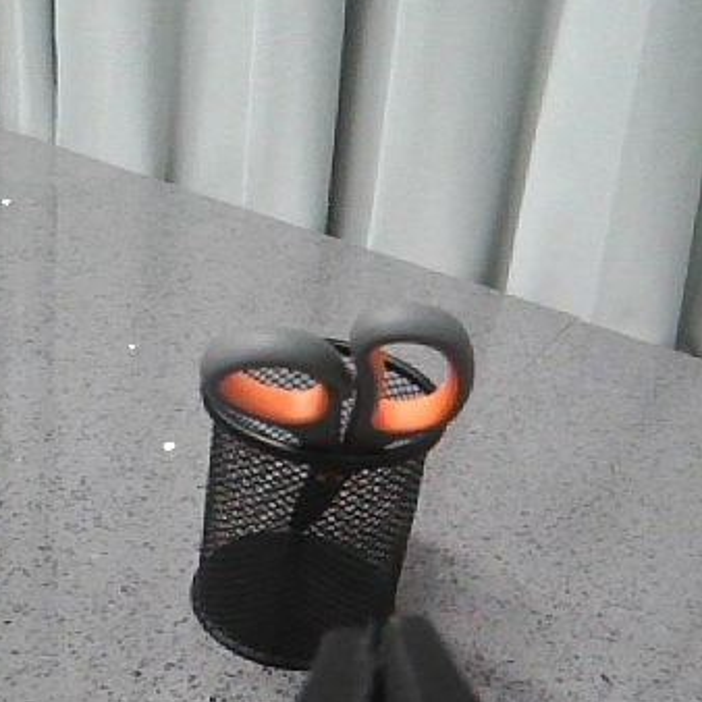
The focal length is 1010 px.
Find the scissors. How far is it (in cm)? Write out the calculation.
Pixel: (252, 362)
Edges: (271, 427), (444, 312)
Span in pixels = √((444 - 271)² + (427 - 312)²) = 208 px
Real span ≈ 6.5 cm
Distance = focal length · real span / span in pixels = 1010 · 6.5 / 208 = 31.6 cm
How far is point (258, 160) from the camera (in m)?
0.808
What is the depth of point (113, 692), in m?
0.350
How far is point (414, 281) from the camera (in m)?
0.748
